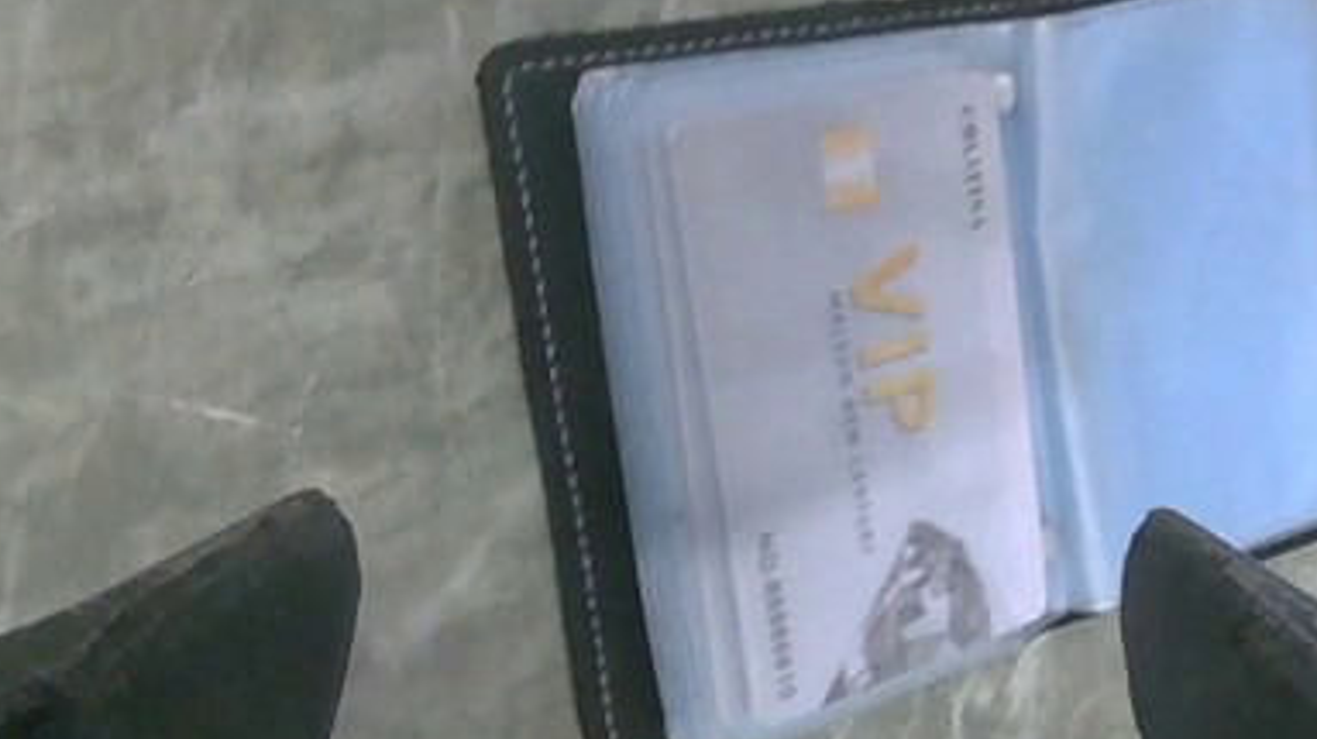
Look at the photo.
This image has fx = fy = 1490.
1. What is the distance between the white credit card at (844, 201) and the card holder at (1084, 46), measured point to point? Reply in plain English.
The real-world distance between the white credit card at (844, 201) and the card holder at (1084, 46) is approximately 4.8 centimeters.
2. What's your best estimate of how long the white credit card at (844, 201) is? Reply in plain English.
The span of the white credit card at (844, 201) along its longest direction is 8.4 centimeters.
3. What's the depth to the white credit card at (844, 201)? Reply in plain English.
The depth of the white credit card at (844, 201) is 20.6 centimeters.
